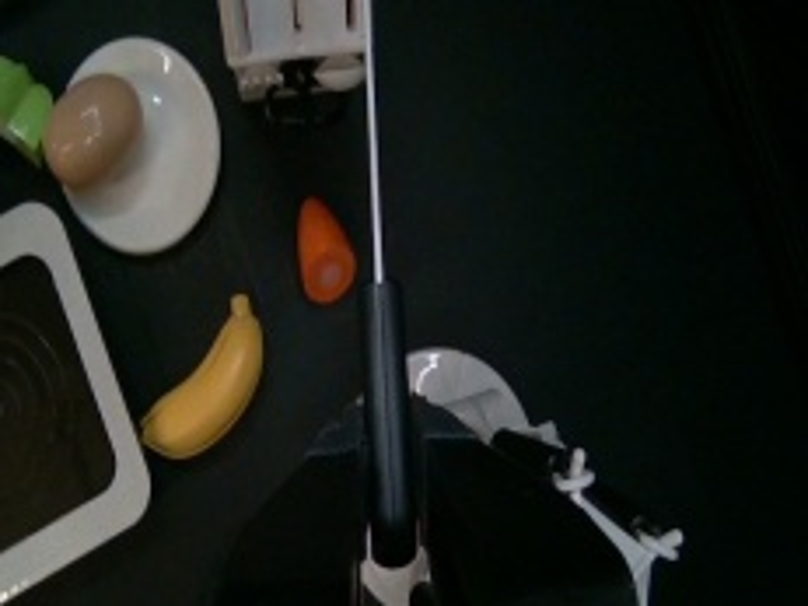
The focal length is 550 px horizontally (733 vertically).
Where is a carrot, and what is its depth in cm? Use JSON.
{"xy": [330, 253], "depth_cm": 33.4}
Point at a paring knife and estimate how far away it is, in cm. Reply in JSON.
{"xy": [379, 408], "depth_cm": 11.8}
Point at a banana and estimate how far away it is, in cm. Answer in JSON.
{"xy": [204, 383], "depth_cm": 32.5}
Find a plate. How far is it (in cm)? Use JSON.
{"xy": [180, 155], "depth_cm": 33.9}
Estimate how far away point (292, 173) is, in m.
0.359
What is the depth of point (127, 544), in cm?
34.6
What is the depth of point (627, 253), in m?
0.390
